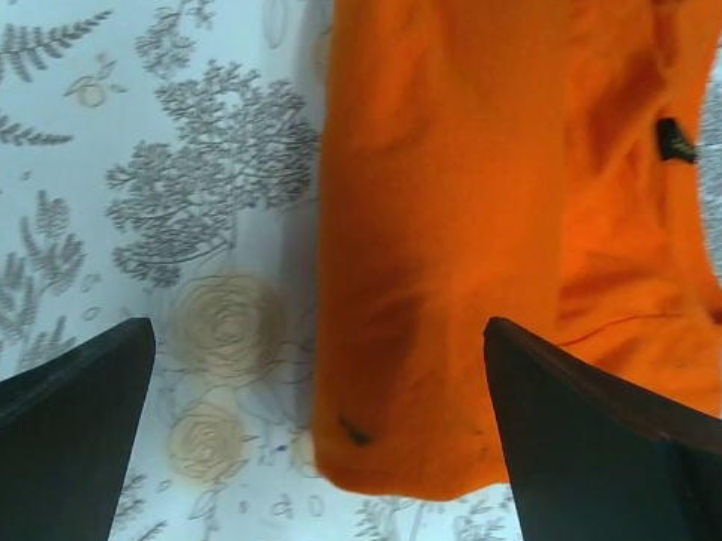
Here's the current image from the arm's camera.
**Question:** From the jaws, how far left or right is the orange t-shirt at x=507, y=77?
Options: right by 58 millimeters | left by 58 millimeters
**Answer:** right by 58 millimeters

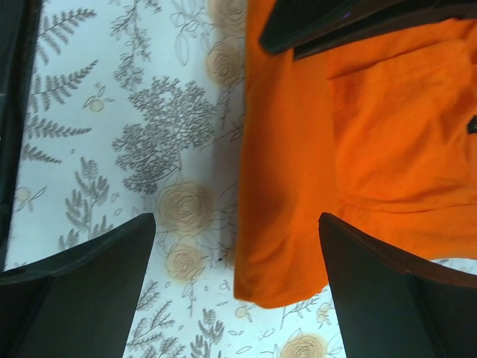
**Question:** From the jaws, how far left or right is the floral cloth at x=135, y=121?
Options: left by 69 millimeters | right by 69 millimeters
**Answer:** left by 69 millimeters

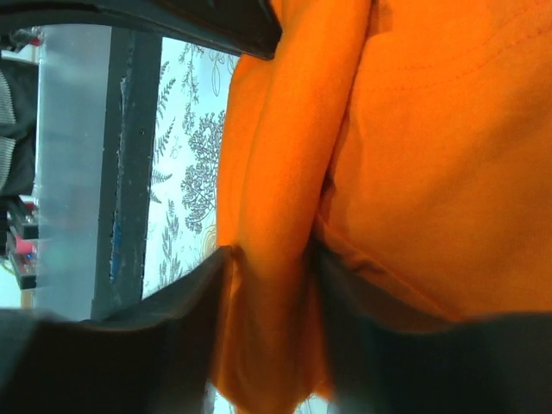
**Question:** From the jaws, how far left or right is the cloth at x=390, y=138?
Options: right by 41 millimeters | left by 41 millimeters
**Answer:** right by 41 millimeters

